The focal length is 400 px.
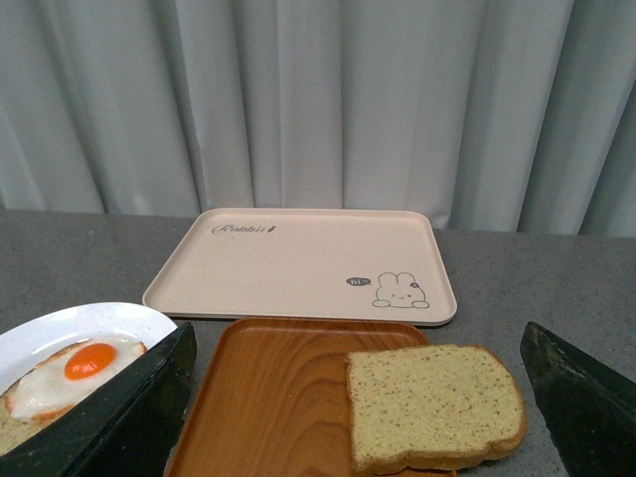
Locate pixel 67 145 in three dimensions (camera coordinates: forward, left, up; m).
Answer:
(0.648, 0.415, 0.161)

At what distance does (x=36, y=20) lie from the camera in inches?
22.00

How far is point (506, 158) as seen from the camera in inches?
23.11

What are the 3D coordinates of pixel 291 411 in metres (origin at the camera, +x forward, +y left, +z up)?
(0.357, 0.024, -0.153)

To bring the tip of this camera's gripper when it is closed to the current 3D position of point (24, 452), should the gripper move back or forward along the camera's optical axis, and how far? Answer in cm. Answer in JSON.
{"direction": "back", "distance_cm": 4.0}

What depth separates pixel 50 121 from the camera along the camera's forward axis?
0.623m

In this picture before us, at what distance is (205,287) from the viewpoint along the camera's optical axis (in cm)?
51.9

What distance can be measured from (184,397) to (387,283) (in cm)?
44.4

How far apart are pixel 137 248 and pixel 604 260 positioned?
27.01 inches

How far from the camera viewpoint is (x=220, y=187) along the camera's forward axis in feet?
2.133

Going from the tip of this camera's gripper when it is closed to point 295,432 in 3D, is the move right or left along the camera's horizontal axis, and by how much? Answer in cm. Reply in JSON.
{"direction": "left", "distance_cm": 2.8}

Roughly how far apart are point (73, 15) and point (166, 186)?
0.267 meters

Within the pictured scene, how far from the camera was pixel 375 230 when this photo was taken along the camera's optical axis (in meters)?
0.633

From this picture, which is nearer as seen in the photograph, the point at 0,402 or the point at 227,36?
the point at 0,402

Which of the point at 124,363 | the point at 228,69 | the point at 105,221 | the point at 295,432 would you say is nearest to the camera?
the point at 295,432

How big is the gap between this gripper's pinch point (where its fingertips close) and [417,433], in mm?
253

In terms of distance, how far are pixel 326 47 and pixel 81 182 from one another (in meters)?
0.476

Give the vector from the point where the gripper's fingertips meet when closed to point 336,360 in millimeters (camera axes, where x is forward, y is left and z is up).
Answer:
(307, -10, -98)

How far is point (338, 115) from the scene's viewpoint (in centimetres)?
57.7

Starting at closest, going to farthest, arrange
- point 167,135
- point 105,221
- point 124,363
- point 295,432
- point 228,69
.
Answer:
point 295,432, point 124,363, point 228,69, point 167,135, point 105,221

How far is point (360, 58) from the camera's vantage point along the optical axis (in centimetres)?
53.8

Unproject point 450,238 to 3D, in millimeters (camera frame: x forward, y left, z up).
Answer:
(618, -206, 8)

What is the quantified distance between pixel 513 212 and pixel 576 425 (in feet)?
2.001

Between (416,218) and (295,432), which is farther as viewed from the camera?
(416,218)

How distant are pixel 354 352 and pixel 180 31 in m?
0.467

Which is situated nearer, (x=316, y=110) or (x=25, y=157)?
(x=316, y=110)

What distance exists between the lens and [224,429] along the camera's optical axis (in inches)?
13.48
